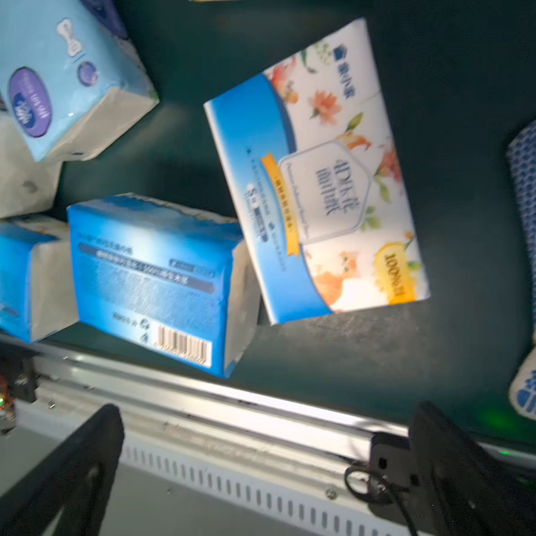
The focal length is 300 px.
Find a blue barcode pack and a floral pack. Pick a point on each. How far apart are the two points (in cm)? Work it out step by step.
Blue barcode pack: pixel (1, 261), depth: about 25.7 cm
Floral pack: pixel (302, 132), depth: about 15.4 cm
Gap in the image plane: about 25.1 cm
Depth gap = 25.7 - 15.4 = 10.3 cm
Total distance = sqrt(gap in the image plane^2 + depth gap^2) = sqrt(25.1^2 + 10.3^2) = 27.1 cm
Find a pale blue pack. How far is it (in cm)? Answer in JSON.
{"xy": [165, 276], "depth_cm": 19.9}
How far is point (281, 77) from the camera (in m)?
0.152
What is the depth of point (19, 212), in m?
0.282
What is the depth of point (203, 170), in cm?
25.3
